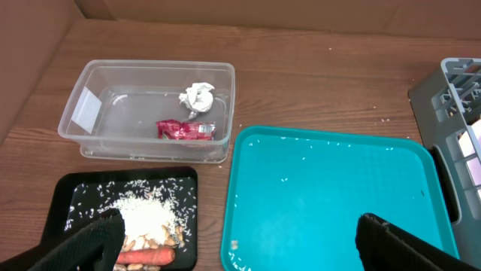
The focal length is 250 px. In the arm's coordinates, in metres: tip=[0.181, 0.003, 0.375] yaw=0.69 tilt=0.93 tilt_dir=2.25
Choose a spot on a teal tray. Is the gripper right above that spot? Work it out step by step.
Teal tray: pixel (314, 178)
Going straight down, the gripper lands at: (236, 252)
Gap right in the image ~ 0.157 m
Gap up in the image ~ 0.138 m
Image right, in the arm's axes = (cos(yaw), sin(yaw)) = (cos(0.69), sin(0.69)) = (0.771, 0.637)
Image up, in the arm's axes = (-sin(yaw), cos(yaw)) = (-0.637, 0.771)
Move = gap right * image right + gap up * image up = 0.157 * (0.771, 0.637) + 0.138 * (-0.637, 0.771) = (0.033, 0.206) m
Target = tip + move = (0.181, 0.003) + (0.033, 0.206) = (0.214, 0.209) m
Distance to move = sqrt(0.033**2 + 0.206**2) = 0.209 m
Lined up (within 0.02 m)? 0.209 >= 0.02, so no
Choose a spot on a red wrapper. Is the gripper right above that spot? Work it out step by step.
Red wrapper: pixel (174, 130)
Going straight down, the gripper lands at: (236, 252)
Gap right in the image ~ -0.131 m
Gap up in the image ~ 0.228 m
Image right, in the arm's axes = (cos(yaw), sin(yaw)) = (cos(0.69), sin(0.69)) = (0.771, 0.637)
Image up, in the arm's axes = (-sin(yaw), cos(yaw)) = (-0.637, 0.771)
Move = gap right * image right + gap up * image up = -0.131 * (0.771, 0.637) + 0.228 * (-0.637, 0.771) = (-0.246, 0.092) m
Target = tip + move = (0.181, 0.003) + (-0.246, 0.092) = (-0.065, 0.095) m
Distance to move = sqrt((-0.246)**2 + 0.092**2) = 0.263 m
Lined up (within 0.02 m)? 0.263 >= 0.02, so no
